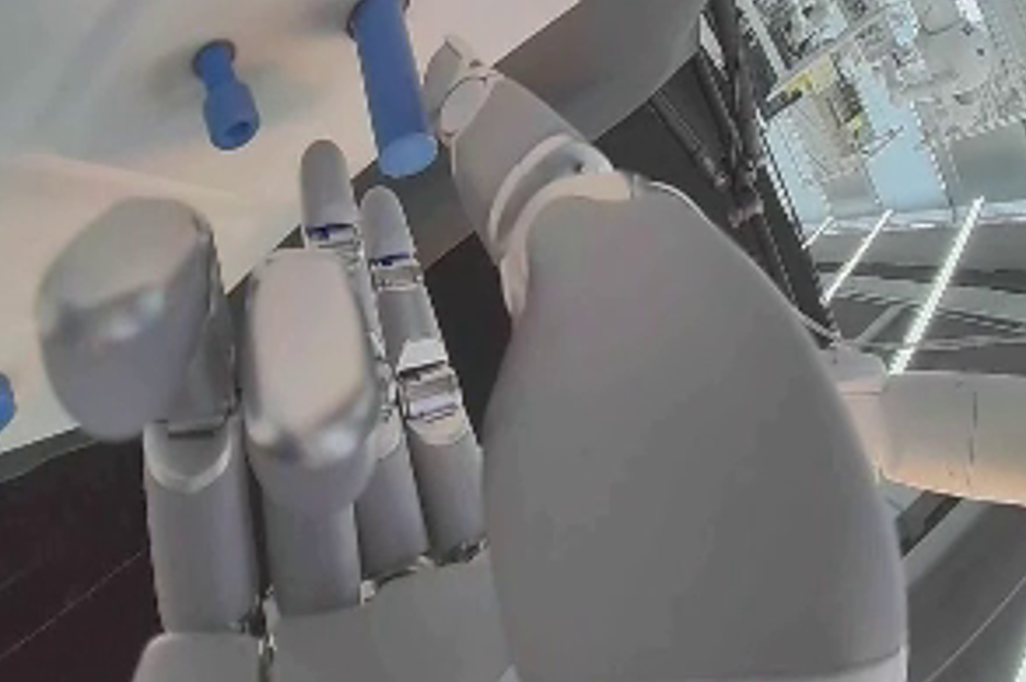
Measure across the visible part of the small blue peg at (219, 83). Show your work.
Real span ≈ 2.5 cm
Opposite edges: (206, 43), (241, 145)
Apparent span = √((241 − 206)² + (145 − 43)²) = 108 px
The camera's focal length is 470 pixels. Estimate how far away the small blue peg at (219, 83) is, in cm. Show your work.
Distance from the camera = focal length × real span ÷ apparent span = 470 × 2.5 ÷ 108 = 10.9 cm
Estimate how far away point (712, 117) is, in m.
0.693
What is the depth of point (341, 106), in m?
0.174
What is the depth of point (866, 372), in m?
0.375
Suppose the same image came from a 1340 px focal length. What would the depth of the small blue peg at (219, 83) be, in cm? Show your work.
Distance from the camera = focal length × real span ÷ apparent span = 1340 × 2.5 ÷ 108 = 31.0 cm
